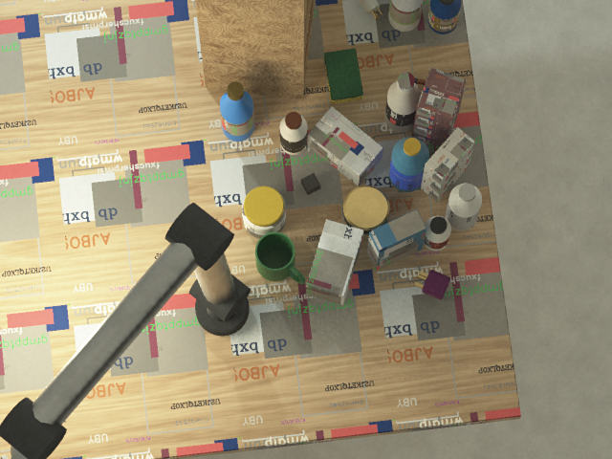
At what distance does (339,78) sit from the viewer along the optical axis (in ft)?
15.551

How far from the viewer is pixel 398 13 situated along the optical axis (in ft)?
15.439

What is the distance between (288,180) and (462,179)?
31.9 cm

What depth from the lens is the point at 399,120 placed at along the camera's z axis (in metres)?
4.676

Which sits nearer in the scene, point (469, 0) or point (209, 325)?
point (209, 325)

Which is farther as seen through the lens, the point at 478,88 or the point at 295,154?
the point at 478,88

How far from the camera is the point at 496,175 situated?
5.474m

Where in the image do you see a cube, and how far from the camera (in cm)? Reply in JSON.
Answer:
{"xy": [311, 184], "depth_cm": 469.7}

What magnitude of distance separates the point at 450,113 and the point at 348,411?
22.29 inches

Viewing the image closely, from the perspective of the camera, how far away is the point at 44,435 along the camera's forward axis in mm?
3982

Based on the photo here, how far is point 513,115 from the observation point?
5506 millimetres

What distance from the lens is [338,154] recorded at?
4.655m

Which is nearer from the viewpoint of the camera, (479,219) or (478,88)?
(479,219)

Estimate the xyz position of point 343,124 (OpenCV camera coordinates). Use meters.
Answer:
(0.068, -0.189, 4.668)

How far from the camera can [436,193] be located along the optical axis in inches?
183.71

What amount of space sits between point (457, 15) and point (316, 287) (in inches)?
22.48

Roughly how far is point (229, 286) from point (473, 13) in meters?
1.389

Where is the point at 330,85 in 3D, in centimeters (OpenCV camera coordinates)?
(4.5, -26.4, 473.7)
